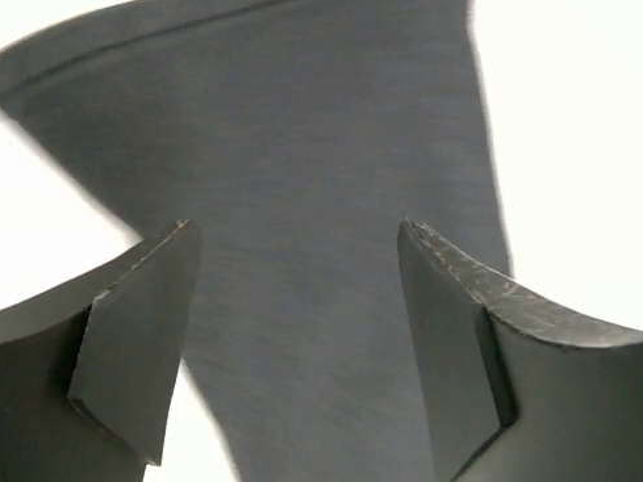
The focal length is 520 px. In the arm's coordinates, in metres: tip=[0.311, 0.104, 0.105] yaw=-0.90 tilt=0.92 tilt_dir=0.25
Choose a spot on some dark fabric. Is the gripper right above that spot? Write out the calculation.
Dark fabric: at (288, 104)
Where the gripper would land: (205, 197)
Error right in the picture ≈ 0.039 m
Error up in the picture ≈ 0.042 m
Picture right, in the arm's axes = (cos(yaw), sin(yaw)) = (cos(-0.90), sin(-0.90)) = (0.622, -0.783)
Picture up, in the arm's axes = (-sin(yaw), cos(yaw)) = (0.783, 0.622)
Move = error right × picture right + error up × picture up = 0.039 × (0.622, -0.783) + 0.042 × (0.783, 0.622) = (0.057, -0.004) m
Goal = tip + move = (0.311, 0.104) + (0.057, -0.004) = (0.368, 0.100) m
Length of the move = √(0.057² + (-0.004)²) = 0.057 m
Lined up (within 0.02 m)? 0.057 ≥ 0.02, so no
